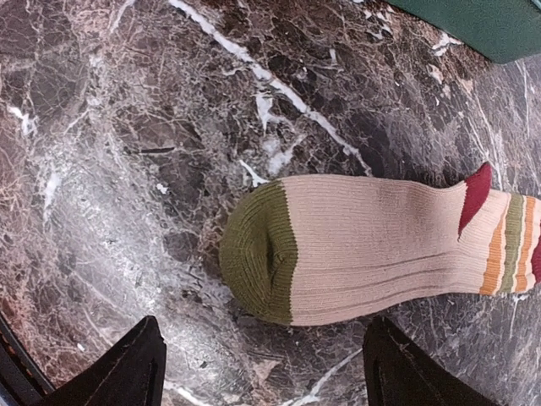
1. Can you see whether the spot at (440, 73) or the spot at (373, 347) is farther from the camera?
spot at (440, 73)
2. How far does the camera sit from the spot at (216, 162) in centimeters? Round it.
14
3. Report the depth value at the spot at (266, 177). Use centimeters. Round it.
15
4. distance camera the spot at (343, 68)
Use centimeters. Round it.
15
